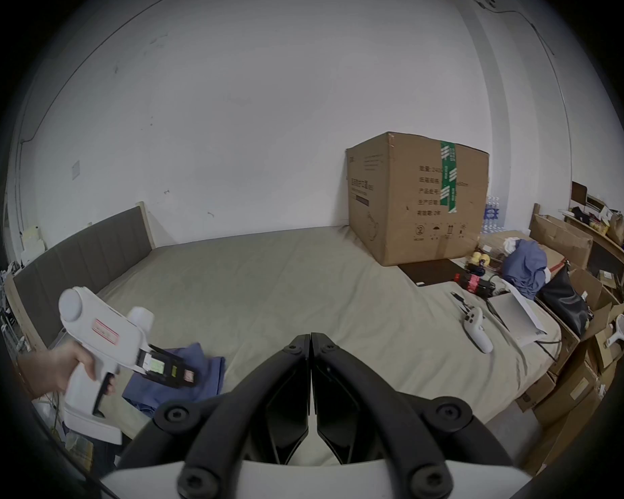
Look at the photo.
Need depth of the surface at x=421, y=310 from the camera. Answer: About 46.2 centimetres
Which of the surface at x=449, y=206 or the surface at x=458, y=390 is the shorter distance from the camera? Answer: The surface at x=458, y=390
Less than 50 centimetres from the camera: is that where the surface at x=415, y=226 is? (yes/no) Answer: No
